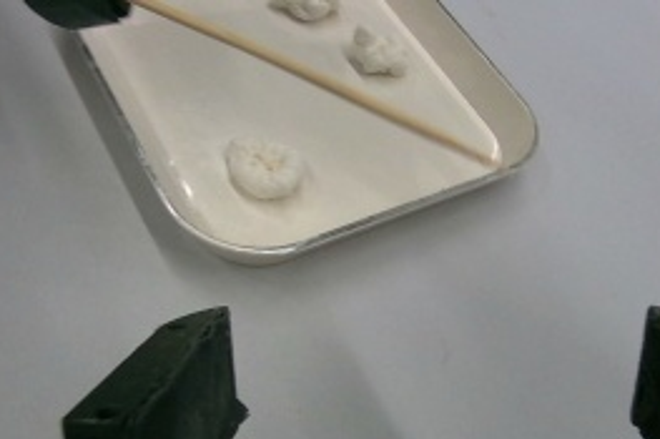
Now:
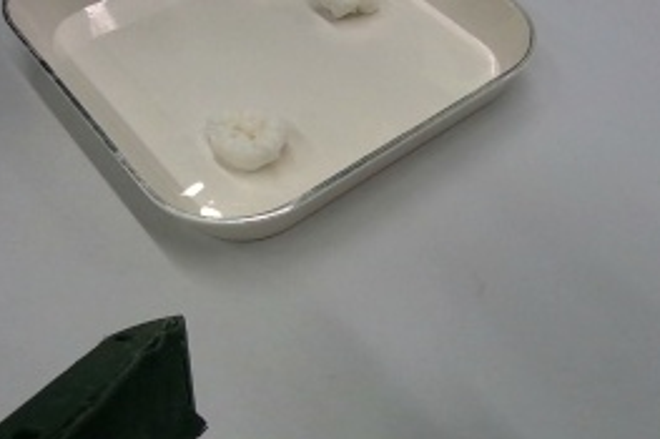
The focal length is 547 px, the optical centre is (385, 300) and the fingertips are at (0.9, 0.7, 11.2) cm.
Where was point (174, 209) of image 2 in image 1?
[187, 223]
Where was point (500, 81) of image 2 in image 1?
[504, 173]
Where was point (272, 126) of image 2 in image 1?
[291, 164]
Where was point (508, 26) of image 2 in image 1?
[516, 123]
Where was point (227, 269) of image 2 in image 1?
[220, 288]
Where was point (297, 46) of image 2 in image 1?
[324, 90]
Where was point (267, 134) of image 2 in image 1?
[285, 170]
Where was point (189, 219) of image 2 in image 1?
[199, 236]
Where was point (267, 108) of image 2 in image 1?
[287, 144]
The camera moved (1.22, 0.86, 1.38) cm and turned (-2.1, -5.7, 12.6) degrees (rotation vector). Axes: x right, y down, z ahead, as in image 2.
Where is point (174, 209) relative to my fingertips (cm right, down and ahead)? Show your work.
Match in image 1: (187, 223)
Lens distortion: small
With the camera's turn undone = (187, 223) rotated by (2.1, 5.7, -12.6) degrees = (232, 243)
Disparity in x = 232 - 174 = 58 px
Pixels from centre = 232 - 385 = -153 px
Depth = (focal length · move right - pixels from centre · move ahead) / disparity = (547 · 1.22 - (-153) · 1.38) / 58 = (667.34 - (-211.14)) / 58 = 878.48 / 58 = 15.1 cm
Right of the camera = (x - centre x) · depth / focal length = (174 - 385) · 15.1 / 547 = -5.8 cm
Down from the camera = (y - centre y) · depth / focal length = (209 - 300) · 15.1 / 547 = -2.5 cm
Offset = (right, down, depth) - fingertips = (-5.8, -2.5, 15.1) - (0.9, 0.7, 11.2) = (-6.7, -3.2, 3.9) cm
Between the fingers? no
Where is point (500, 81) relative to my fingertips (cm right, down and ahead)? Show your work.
Match in image 1: (504, 173)
Lens distortion: small
With the camera's turn undone = (504, 173) rotated by (2.1, 5.7, -12.6) degrees = (529, 119)
Disparity in y = 119 - 81 = 38 px
Pixels from centre = 119 - 300 = -181 px
Depth = (focal length · move down - pixels from centre · move ahead) / disparity = (547 · 0.86 - (-181) · 1.38) / 38 = (470.42 - (-249.78)) / 38 = 720.2 / 38 = 19.0 cm
Right of the camera = (x - centre x) · depth / focal length = (500 - 385) · 19.0 / 547 = 4.0 cm
Down from the camera = (y - centre y) · depth / focal length = (81 - 300) · 19.0 / 547 = -7.6 cm
Offset = (right, down, depth) - fingertips = (4.0, -7.6, 19.0) - (0.9, 0.7, 11.2) = (3.1, -8.3, 7.8) cm
Between the fingers? no
